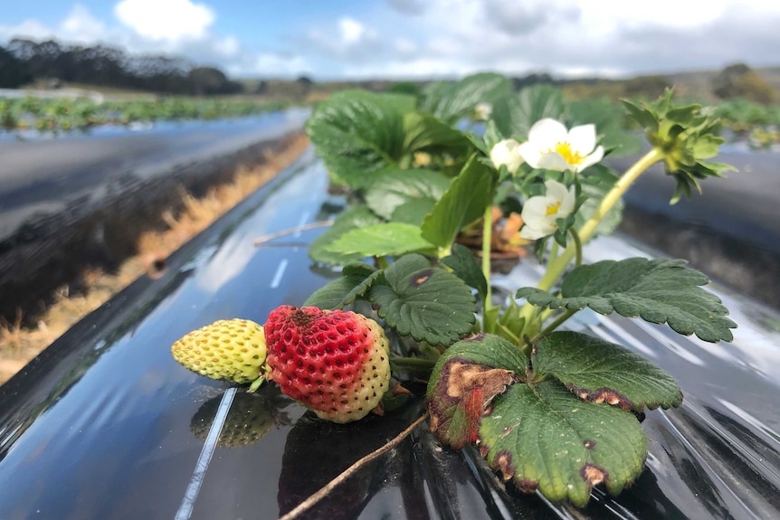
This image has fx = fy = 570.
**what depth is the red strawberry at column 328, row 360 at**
From the viewpoint of this photo, the red strawberry at column 328, row 360 is 6.4 in away.

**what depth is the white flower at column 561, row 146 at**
From the viewpoint of this photo, the white flower at column 561, row 146 is 8.2 in away.

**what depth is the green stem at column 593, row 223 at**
From the viewpoint of this photo, the green stem at column 593, row 223 is 9.3 in away.

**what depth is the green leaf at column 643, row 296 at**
From the viewpoint of this photo, the green leaf at column 643, row 296 is 6.7 in away.

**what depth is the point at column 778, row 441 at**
From the viewpoint of this photo, the point at column 778, row 441 is 7.3 in away.

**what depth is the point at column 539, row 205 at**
From the viewpoint of this photo, the point at column 539, row 205 is 7.9 in away.

